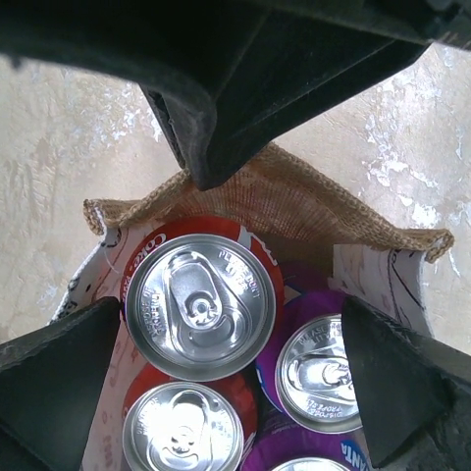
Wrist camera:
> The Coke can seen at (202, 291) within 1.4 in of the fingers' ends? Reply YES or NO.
YES.
